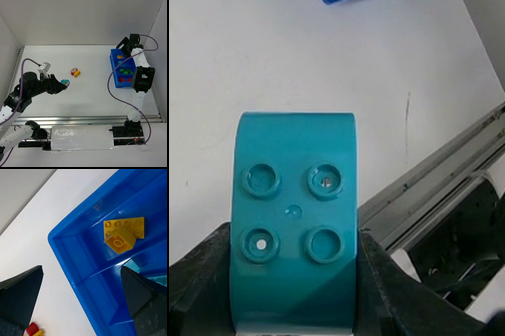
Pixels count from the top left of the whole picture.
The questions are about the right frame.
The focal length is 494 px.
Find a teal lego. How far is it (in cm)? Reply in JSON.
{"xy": [295, 236], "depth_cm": 12.5}
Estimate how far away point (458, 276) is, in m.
0.608
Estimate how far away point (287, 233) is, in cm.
12.5
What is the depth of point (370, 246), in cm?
12.5
